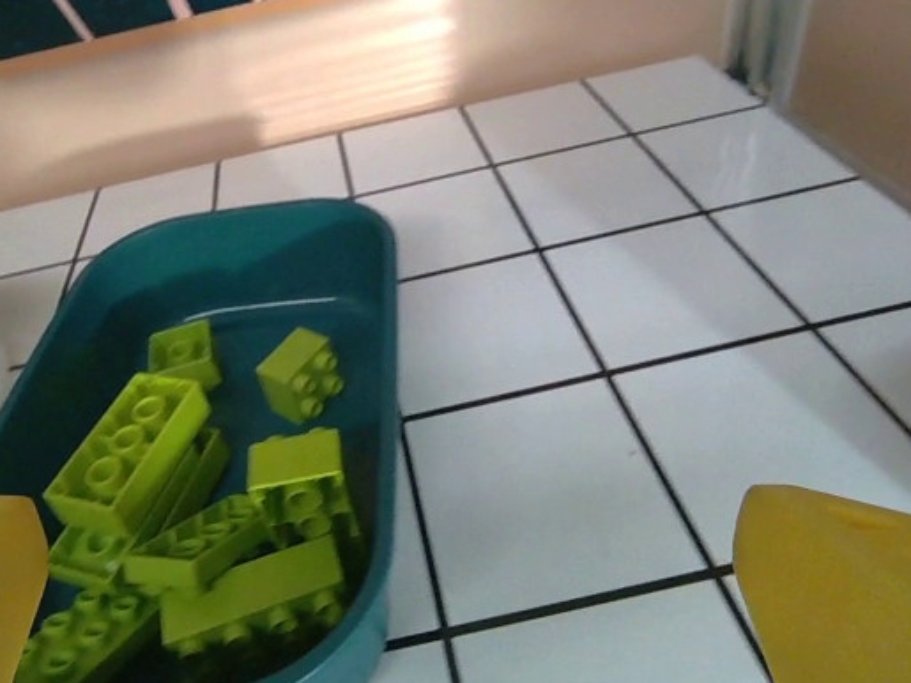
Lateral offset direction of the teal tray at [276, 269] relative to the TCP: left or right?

left

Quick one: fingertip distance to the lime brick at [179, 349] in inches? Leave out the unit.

11.3

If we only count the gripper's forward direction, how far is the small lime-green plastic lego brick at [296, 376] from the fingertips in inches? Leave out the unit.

7.7

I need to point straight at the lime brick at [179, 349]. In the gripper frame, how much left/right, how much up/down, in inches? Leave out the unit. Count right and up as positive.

-4.0, -4.9

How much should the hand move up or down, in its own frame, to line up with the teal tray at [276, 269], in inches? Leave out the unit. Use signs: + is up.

-3.9

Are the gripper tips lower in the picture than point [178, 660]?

no

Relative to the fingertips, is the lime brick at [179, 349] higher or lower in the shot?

higher

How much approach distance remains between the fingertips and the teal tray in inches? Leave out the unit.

11.1

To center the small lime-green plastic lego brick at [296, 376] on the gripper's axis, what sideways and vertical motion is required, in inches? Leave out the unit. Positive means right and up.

-1.4, -4.4

